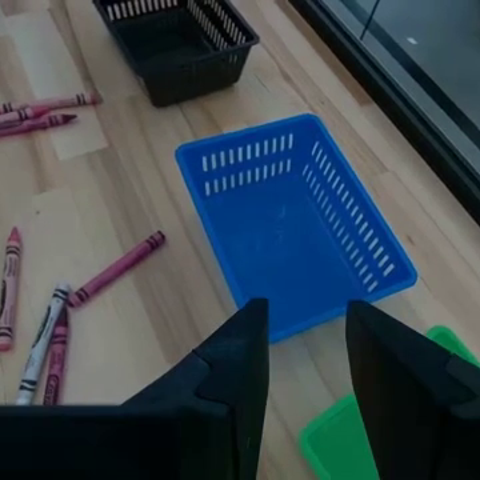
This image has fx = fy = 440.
Q1. From the fingertips, how far forward (along the gripper axis) is the pink crayon seen at 16,127? I need it in mm. Number only.
A1. 279

Q2. The distance from the gripper fingertips to the black basket seen at 184,39 is what? I need it in mm. Number only.
A2. 420

Q3. Wrist camera view: which way, up or down, to aim the gripper at the pink crayon seen at 16,127?
A3. up

Q4. Is the gripper going to be short of the magenta crayon seen at 152,242 even after moving 400 mm in the direction it points? Yes or no?
A4. no

Q5. distance from fingertips to the blue basket seen at 303,242? I need it in mm. Number only.
A5. 233

